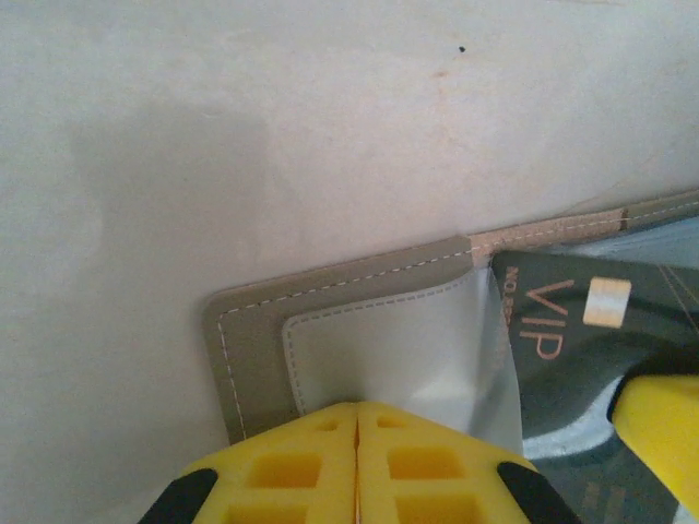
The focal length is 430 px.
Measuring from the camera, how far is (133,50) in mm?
67

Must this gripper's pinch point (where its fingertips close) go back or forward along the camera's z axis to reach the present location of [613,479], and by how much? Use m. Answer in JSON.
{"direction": "forward", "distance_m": 0.018}

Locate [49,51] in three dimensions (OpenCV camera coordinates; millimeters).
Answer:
(-45, -31, 63)

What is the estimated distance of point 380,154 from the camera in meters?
0.09

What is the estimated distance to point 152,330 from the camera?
0.250 feet

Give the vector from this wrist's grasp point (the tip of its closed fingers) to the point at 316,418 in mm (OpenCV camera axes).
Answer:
(-8, -5, -13)

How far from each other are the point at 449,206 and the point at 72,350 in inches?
3.01

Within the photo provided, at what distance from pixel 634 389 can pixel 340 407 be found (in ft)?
0.23

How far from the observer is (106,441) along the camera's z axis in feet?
0.25

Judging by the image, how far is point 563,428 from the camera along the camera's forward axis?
4.24 inches

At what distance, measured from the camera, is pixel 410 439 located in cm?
7.1

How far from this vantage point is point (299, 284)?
0.08 m

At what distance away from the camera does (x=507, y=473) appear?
0.06 m

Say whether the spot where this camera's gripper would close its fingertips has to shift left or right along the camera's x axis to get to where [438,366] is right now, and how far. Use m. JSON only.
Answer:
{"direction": "right", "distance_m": 0.019}

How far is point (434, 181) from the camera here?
90 millimetres

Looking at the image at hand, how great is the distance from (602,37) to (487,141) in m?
0.04

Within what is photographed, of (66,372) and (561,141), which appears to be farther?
(561,141)

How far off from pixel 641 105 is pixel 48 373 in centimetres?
14.1

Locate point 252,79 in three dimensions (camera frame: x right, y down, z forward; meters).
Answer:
(-0.017, -0.031, 0.074)

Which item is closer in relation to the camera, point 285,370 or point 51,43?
point 51,43

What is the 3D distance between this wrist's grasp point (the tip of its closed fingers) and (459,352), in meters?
0.03

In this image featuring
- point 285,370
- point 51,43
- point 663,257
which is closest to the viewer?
point 51,43

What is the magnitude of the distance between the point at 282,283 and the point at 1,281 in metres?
0.04

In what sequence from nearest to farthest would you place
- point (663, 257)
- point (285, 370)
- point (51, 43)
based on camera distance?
1. point (51, 43)
2. point (285, 370)
3. point (663, 257)

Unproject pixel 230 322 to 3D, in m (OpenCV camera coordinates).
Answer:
(-0.022, 0.012, 0.081)

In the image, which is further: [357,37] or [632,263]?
[632,263]

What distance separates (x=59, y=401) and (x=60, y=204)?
0.03m
